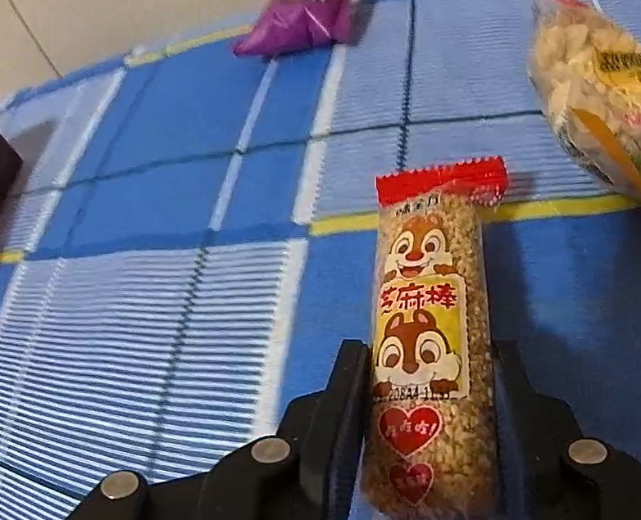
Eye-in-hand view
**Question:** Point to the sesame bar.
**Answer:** (430, 348)

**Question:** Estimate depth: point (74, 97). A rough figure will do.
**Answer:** 35 centimetres

